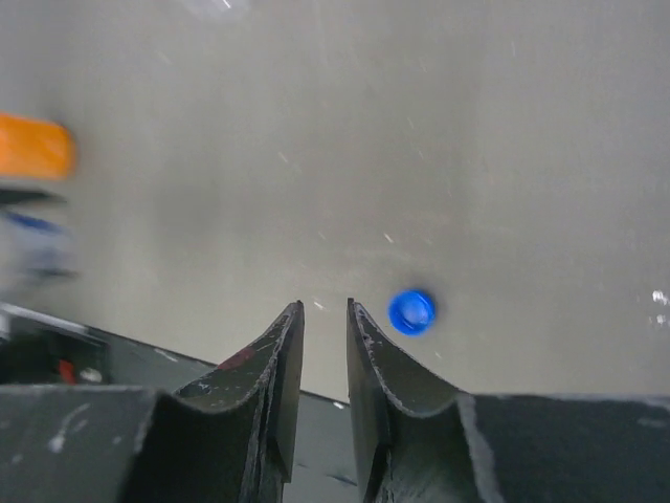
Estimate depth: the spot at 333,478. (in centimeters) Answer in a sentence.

The z-distance from the camera to the spot at 333,478 is 32.7 cm.

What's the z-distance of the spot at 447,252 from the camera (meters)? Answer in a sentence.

The estimated depth of the spot at 447,252 from the camera is 0.278 m.

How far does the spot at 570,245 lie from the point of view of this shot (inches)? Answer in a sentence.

The spot at 570,245 appears at a camera distance of 9.7 in.

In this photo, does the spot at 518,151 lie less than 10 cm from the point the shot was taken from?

No

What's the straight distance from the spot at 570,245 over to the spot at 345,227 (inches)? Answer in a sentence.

The Euclidean distance from the spot at 570,245 to the spot at 345,227 measures 5.9 in.

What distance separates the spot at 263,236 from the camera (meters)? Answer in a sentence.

Seen from the camera, the spot at 263,236 lies at a depth of 0.344 m.

